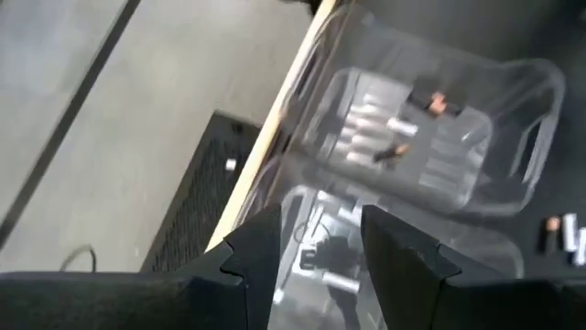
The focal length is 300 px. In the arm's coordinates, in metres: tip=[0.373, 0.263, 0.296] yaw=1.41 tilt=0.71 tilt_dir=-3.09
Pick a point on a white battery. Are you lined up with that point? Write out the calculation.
White battery: pixel (569, 220)
Spot straight below the gripper: (344, 256)
Gap right in the image ≈ 0.261 m
Gap up in the image ≈ 0.037 m
Image right, in the arm's axes = (cos(yaw), sin(yaw)) = (cos(1.41), sin(1.41)) = (0.160, 0.987)
Image up, in the arm's axes = (-sin(yaw), cos(yaw)) = (-0.987, 0.160)
Move = gap right × image right + gap up × image up = 0.261 × (0.160, 0.987) + 0.037 × (-0.987, 0.160) = (0.005, 0.264) m
Target = tip + move = (0.373, 0.263) + (0.005, 0.264) = (0.378, 0.527) m
Distance to move = √(0.005² + 0.264²) = 0.264 m
Lined up (within 0.02 m)? 0.264 ≥ 0.02, so no
